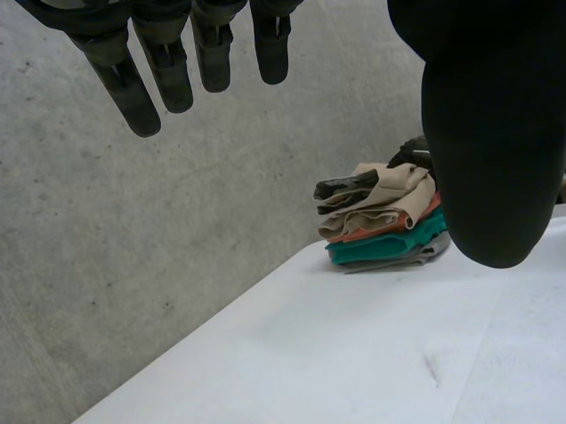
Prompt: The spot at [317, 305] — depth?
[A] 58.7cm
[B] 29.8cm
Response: A

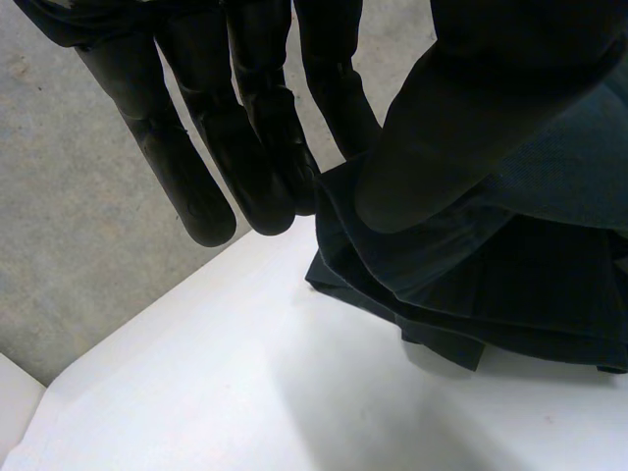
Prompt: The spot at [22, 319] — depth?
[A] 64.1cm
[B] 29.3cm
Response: A

